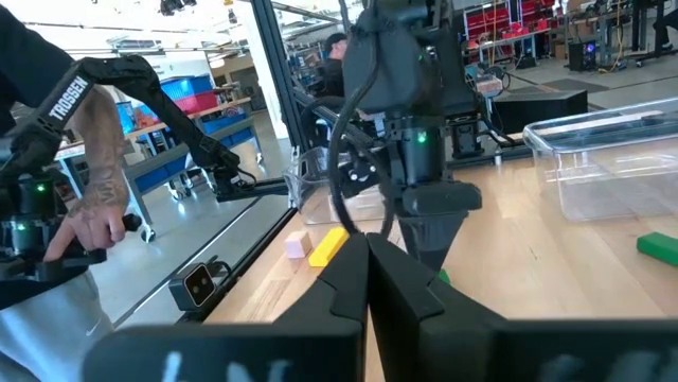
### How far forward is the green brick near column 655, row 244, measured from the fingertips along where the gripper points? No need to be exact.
Around 19 cm.

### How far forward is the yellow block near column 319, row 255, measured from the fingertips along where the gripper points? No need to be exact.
Around 32 cm.

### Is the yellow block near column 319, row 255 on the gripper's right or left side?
Left.

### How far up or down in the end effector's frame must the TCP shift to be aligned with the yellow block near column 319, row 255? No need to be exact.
Down: 20 cm.

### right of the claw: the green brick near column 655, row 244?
Yes.

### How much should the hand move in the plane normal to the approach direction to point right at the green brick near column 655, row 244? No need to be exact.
Right: 30 cm and down: 11 cm.

